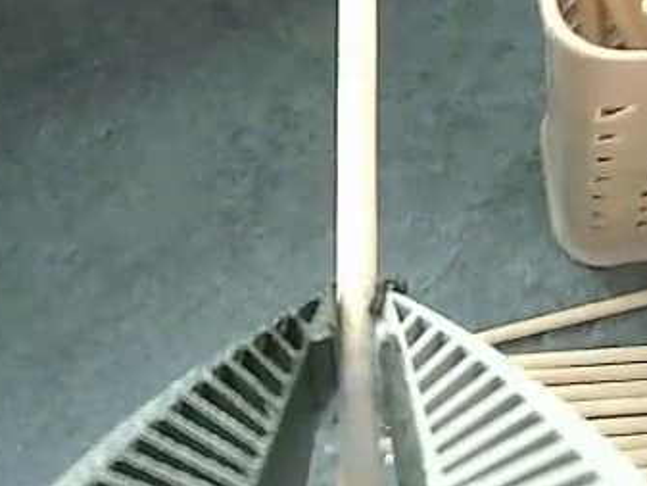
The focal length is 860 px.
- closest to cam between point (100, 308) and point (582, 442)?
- point (582, 442)
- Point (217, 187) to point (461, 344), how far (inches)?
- approx. 11 inches
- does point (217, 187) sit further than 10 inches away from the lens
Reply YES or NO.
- YES
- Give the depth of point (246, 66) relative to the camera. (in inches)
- approx. 16 inches
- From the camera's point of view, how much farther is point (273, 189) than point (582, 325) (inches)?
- approx. 2 inches
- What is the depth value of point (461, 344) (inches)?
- approx. 4 inches
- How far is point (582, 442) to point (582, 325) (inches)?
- approx. 9 inches
